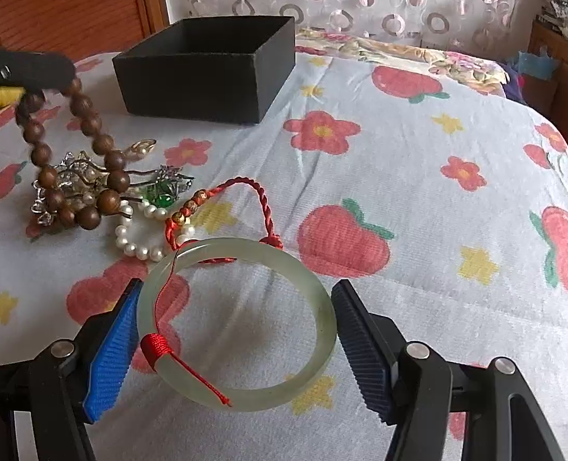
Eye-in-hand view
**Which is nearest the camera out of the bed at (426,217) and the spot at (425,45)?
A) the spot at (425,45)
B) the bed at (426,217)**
B

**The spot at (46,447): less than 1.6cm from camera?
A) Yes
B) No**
B

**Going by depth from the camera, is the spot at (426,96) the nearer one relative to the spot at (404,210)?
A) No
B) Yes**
A

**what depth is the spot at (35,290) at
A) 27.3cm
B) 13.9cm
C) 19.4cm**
B

